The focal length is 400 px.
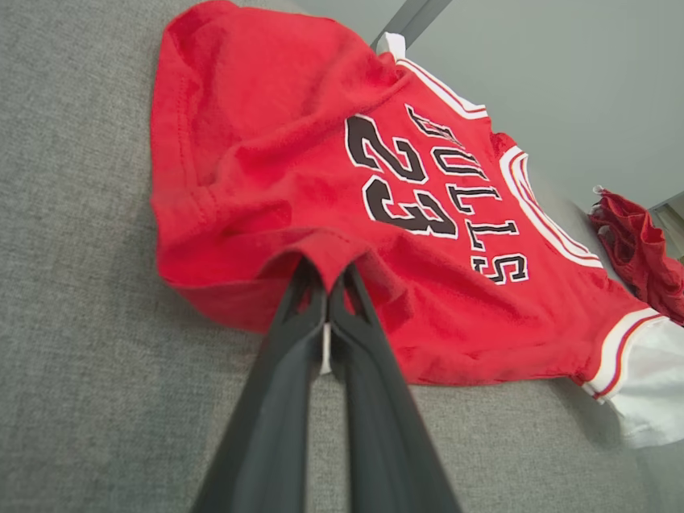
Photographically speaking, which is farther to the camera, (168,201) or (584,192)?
(584,192)

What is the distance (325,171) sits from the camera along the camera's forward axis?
211 mm

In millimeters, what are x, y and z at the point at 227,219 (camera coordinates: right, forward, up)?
(-43, 146, 14)

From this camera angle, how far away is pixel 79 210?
4.98 inches

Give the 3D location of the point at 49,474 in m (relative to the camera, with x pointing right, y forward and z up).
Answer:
(-0.077, 0.097, -0.058)

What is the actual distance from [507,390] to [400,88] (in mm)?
234

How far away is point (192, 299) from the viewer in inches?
4.85

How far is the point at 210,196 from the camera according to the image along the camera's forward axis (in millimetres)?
147

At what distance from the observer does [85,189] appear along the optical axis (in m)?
0.131

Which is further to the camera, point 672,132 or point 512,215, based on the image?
point 672,132

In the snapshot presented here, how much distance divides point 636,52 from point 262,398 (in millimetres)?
978

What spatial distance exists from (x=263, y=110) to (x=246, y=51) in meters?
0.036

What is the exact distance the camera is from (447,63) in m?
0.723

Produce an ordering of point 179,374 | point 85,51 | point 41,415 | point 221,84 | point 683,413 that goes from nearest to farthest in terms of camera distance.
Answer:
point 41,415 → point 179,374 → point 85,51 → point 221,84 → point 683,413

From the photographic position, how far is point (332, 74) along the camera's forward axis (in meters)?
0.235

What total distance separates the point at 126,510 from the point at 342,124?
213mm

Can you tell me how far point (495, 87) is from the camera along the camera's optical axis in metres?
0.777

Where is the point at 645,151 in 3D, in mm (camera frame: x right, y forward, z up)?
(730, 964, 252)

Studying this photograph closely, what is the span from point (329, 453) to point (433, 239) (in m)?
0.144

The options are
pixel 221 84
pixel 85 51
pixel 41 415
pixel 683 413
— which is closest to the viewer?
pixel 41 415

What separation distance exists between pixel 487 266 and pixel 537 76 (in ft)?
2.195

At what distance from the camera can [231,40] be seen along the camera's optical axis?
196 mm

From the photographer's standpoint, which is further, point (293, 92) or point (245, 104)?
point (293, 92)
